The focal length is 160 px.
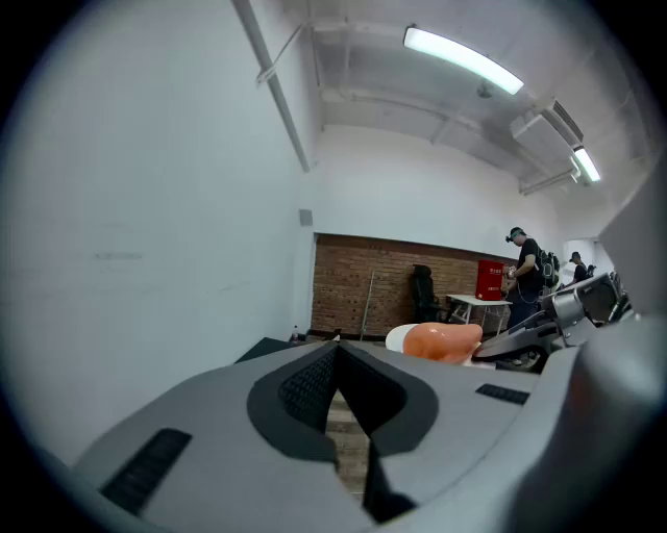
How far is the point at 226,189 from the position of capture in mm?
583

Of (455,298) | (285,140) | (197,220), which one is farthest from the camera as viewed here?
(455,298)

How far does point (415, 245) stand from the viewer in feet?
6.701

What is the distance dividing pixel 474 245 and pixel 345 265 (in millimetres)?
1965

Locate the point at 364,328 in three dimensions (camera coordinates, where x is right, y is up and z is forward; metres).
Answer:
(0.392, -0.872, 2.073)

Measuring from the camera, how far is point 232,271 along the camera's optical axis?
0.713 m

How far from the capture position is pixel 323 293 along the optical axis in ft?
6.834

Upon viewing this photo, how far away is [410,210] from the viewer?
1.878 m

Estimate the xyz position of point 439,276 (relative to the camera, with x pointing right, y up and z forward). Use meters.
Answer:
(1.496, -0.158, 2.044)

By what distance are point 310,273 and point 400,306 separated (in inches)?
51.88

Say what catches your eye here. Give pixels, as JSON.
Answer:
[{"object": "carrot", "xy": [444, 340]}]

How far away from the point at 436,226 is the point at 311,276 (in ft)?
5.875

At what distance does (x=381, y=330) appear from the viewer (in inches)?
81.77

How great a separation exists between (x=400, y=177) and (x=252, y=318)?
2273 millimetres

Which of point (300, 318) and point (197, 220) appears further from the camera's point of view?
point (300, 318)

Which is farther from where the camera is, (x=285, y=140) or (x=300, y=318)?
(x=300, y=318)

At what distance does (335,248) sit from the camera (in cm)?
206.4

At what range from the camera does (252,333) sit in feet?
3.002
